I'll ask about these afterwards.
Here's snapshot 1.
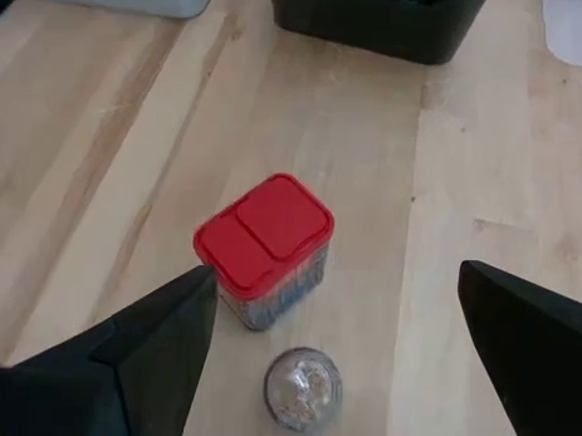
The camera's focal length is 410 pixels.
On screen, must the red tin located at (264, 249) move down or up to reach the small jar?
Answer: down
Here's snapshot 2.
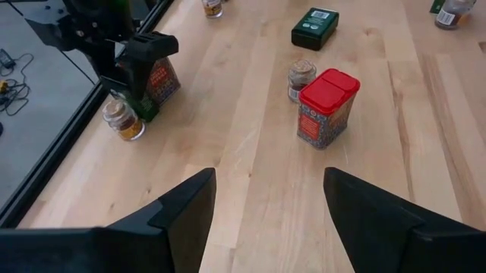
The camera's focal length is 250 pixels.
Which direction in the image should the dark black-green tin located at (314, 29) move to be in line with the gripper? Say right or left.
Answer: left
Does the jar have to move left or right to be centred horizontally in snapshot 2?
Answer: right
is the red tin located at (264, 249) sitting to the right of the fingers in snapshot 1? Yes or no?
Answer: no
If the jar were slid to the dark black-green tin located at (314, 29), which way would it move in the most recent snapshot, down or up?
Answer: up
